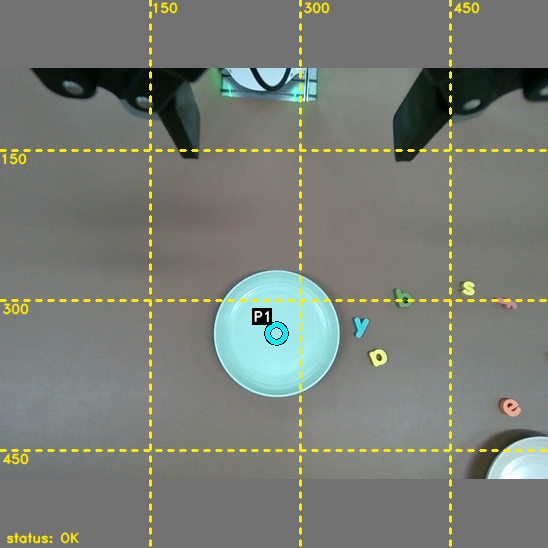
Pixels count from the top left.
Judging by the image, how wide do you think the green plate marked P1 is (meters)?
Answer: 0.200
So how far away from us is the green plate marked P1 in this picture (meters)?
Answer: 0.545
